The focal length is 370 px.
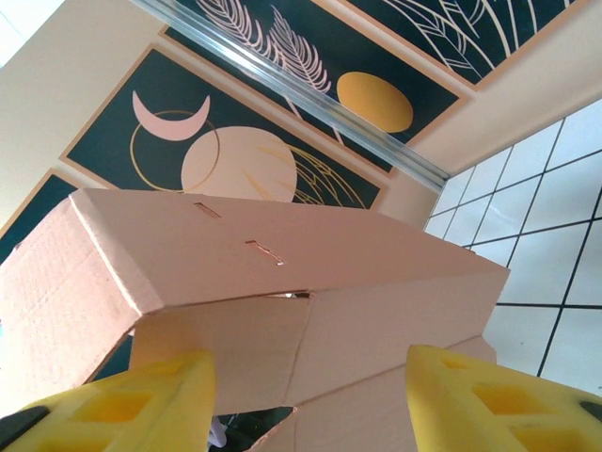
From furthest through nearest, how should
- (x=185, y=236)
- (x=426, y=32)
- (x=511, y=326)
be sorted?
(x=426, y=32) → (x=511, y=326) → (x=185, y=236)

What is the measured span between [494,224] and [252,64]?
0.62 meters

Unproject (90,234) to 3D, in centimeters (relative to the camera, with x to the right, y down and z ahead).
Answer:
(-6.5, 0.2, 11.4)

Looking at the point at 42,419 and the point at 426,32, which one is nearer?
the point at 42,419

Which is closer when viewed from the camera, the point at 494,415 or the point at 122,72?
the point at 494,415

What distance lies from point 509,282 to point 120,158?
74.5cm

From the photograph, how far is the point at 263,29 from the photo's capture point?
757 millimetres

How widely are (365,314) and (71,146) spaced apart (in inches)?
32.82

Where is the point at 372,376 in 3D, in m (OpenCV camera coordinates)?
(0.028, 0.057, 0.144)

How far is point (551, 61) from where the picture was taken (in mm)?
509

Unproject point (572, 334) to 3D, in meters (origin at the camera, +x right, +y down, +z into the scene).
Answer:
(0.246, 0.095, 0.333)

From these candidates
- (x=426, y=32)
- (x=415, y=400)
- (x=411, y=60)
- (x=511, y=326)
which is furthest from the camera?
(x=411, y=60)

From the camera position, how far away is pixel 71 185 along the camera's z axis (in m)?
0.75

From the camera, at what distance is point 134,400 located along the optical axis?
0.235 feet

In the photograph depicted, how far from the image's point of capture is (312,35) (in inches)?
27.55

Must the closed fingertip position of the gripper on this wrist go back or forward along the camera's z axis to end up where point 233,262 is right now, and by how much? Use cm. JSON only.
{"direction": "forward", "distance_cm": 1.8}

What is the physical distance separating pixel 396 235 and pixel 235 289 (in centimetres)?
13.8

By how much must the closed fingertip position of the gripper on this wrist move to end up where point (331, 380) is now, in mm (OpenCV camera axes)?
(9, 18, 35)

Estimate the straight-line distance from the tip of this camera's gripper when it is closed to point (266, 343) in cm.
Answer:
1.5

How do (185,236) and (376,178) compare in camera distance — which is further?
(376,178)

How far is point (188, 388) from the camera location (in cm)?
7.6

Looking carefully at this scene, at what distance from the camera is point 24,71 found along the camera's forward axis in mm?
775

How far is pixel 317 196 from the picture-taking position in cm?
84.5

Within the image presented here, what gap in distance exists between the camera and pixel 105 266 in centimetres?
9.9

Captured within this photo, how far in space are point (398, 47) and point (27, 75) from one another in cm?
75.5

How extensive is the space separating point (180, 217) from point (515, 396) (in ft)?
0.39

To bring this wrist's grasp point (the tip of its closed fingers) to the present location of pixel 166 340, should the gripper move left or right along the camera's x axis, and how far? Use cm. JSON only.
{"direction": "left", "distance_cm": 3.2}
